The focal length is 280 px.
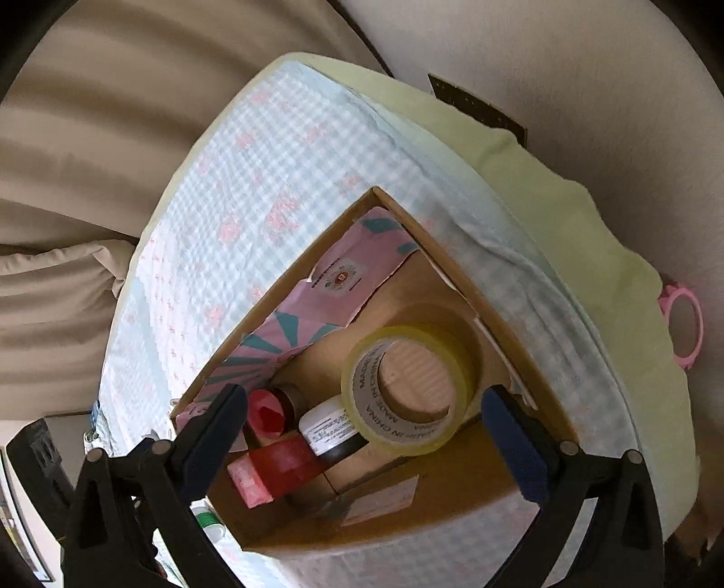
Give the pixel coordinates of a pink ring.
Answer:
[685, 326]

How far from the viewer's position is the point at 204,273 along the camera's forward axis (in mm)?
365

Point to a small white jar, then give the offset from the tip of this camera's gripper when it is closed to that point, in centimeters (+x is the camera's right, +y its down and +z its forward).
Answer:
(328, 427), offset (-2.7, 5.4, 6.9)

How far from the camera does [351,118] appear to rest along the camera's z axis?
0.257m

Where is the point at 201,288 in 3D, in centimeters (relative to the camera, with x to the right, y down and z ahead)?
(-24.1, -3.0, 36.5)

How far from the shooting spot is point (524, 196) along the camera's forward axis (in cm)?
19.6

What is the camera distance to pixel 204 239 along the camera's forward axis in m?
0.373

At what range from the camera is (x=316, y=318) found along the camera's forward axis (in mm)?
204

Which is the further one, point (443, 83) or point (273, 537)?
point (443, 83)

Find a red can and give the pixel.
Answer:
[267, 413]

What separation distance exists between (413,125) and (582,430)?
0.310 meters

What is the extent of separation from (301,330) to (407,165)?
17.2cm

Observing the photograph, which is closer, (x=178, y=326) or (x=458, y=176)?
(x=458, y=176)

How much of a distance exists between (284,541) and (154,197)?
0.809 m

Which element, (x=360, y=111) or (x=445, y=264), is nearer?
(x=445, y=264)

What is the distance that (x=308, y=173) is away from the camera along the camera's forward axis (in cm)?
28.1

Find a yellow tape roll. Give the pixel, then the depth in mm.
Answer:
(407, 389), 219 mm

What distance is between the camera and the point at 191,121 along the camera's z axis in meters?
0.470

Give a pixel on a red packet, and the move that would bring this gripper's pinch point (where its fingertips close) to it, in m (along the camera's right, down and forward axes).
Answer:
(276, 468), offset (-0.065, 0.083, 0.046)

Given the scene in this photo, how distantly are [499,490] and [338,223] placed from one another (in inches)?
6.30

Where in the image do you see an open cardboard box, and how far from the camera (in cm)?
[453, 492], 12.2 cm

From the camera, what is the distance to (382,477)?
0.203 metres

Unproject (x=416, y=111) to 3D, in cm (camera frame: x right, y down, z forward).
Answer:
(5.8, -21.4, 24.1)
